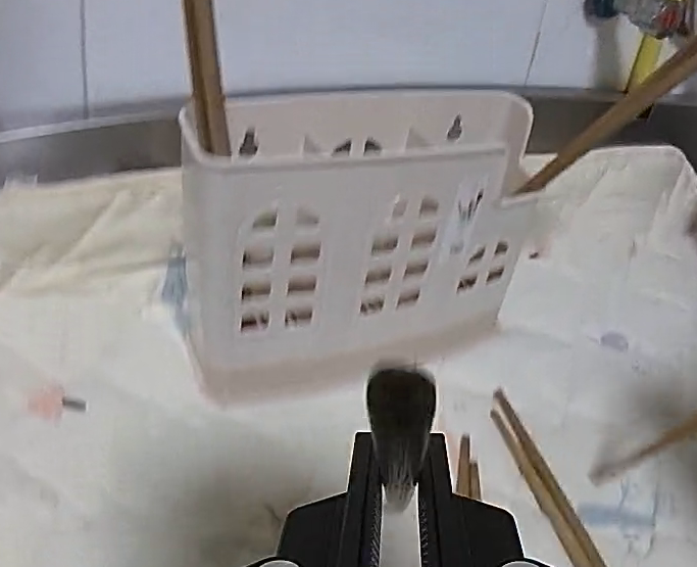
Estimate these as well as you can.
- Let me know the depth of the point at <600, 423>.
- 34.5 centimeters.
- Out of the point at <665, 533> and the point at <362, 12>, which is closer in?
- The point at <665, 533>.
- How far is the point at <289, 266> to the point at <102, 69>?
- 17.9 centimeters.
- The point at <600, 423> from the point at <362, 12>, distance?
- 30.0 centimeters.
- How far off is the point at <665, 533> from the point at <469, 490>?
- 11.0 centimeters.
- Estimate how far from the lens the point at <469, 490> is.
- 29.7 centimeters.
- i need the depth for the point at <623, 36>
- 48.1 centimeters.
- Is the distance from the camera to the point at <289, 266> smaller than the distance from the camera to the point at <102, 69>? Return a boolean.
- True
